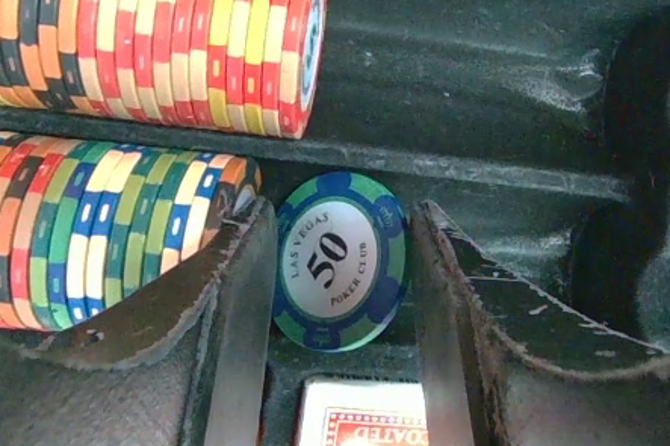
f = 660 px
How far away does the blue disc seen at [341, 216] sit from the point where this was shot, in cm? 13.8cm.
